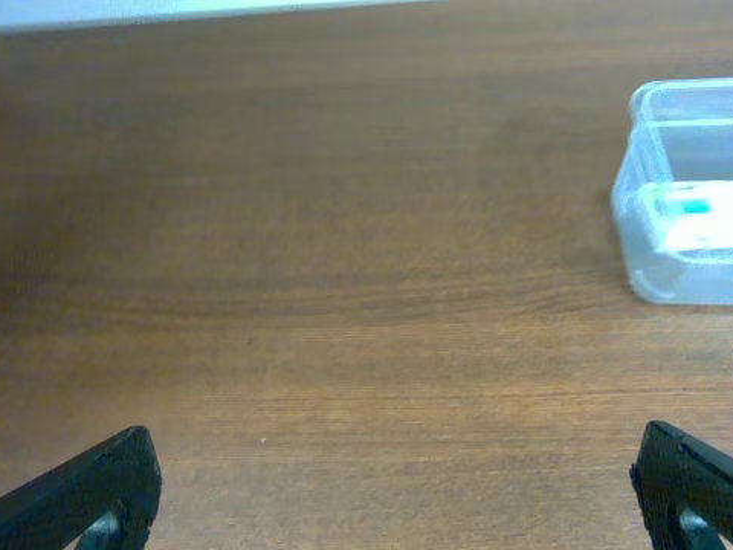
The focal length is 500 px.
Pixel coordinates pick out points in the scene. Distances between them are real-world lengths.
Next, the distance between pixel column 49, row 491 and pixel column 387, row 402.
about 27.9 cm
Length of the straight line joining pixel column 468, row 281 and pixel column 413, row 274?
about 4.3 cm
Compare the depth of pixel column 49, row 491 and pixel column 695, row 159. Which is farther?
pixel column 695, row 159
